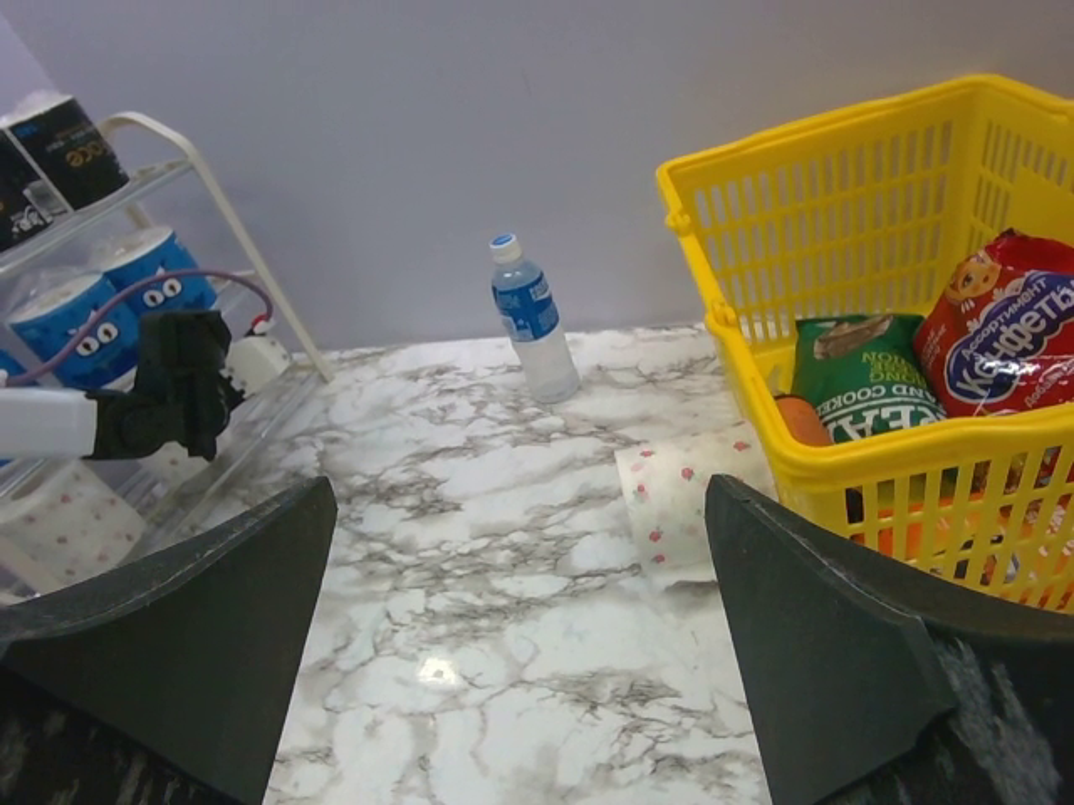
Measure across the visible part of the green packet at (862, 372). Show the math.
Real span ≈ 11.0 cm
Edges: (792, 389), (914, 360)
Span in pixels = √((914 − 792)² + (389 − 360)²) = 125 px
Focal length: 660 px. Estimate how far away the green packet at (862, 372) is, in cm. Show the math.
Depth = focal length × real span / span in pixels = 660 × 11.0 / 125 = 58.1 cm
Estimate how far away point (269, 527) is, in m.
0.12
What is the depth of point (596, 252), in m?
0.84
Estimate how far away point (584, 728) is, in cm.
49.1
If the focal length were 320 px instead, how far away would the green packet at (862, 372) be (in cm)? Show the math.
Depth = focal length × real span / span in pixels = 320 × 11.0 / 125 = 28.2 cm
